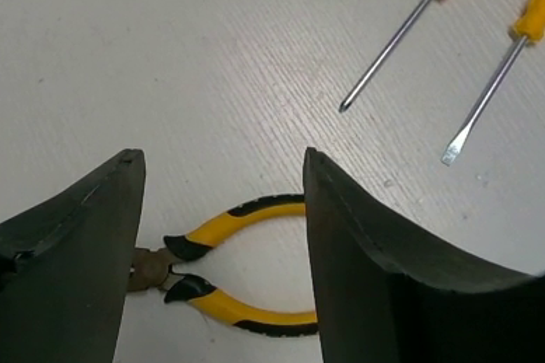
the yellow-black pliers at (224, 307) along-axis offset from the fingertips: 1.9 cm
